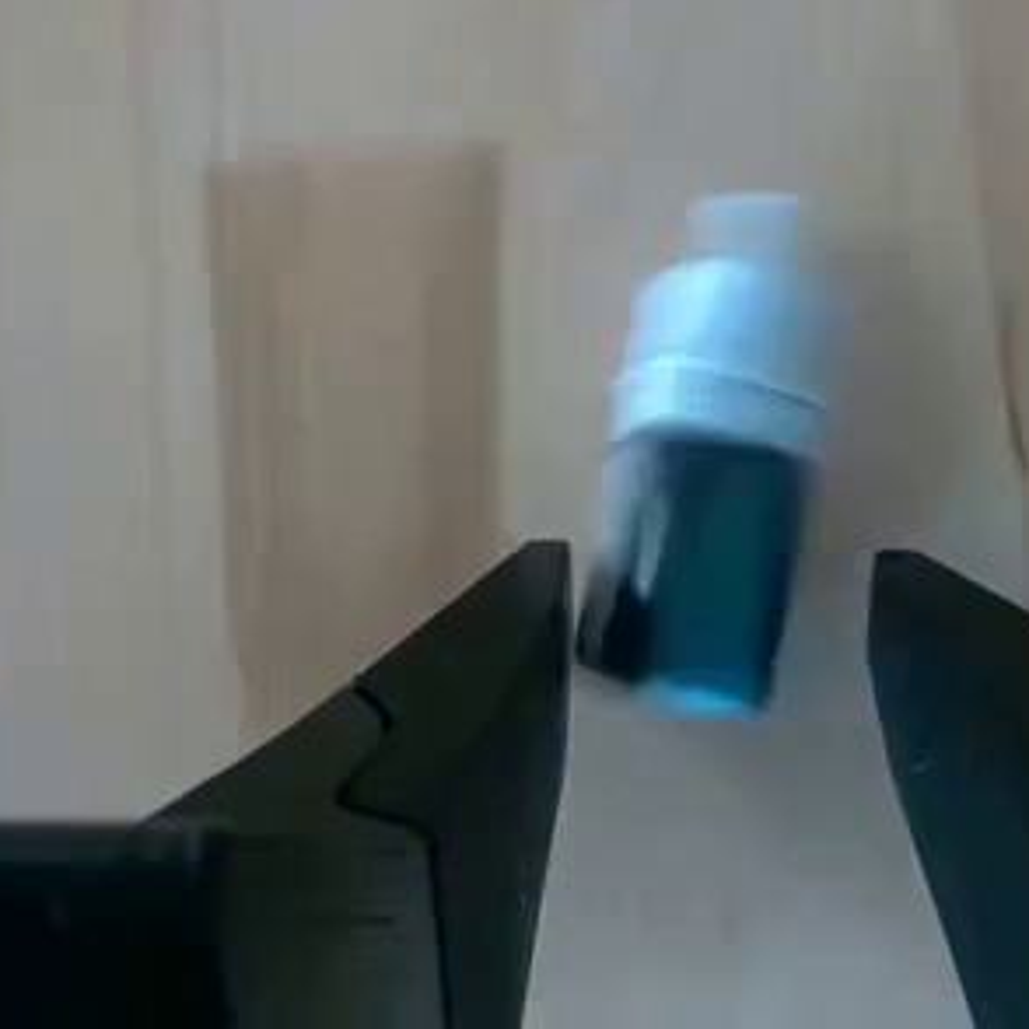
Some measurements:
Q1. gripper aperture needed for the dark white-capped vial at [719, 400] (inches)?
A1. Just about 0.7 in.

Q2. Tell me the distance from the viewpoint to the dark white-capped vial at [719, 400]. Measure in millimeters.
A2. I'd estimate 102 mm.

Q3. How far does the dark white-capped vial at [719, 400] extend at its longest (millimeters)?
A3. My estimate is 52 mm.

